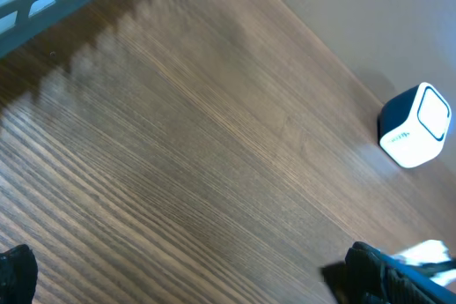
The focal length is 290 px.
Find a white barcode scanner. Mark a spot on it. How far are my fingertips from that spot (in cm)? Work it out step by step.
Where the fingertips would meet: at (195, 260), depth ≈ 9.5 cm
White barcode scanner: at (415, 125), depth ≈ 45.6 cm
Forward = object depth - fingertip depth = 45.6 - 9.5 = 36.1 cm
Right of the fingertips ≈ 35.2 cm
Down from the fingertips ≈ -8.8 cm
Distance = √(forward² + right² + down²) = √(36.1² + 35.2² + (-8.8)²) = 51.2 cm
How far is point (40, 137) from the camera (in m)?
0.194
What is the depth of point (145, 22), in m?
0.300
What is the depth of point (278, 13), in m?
0.500
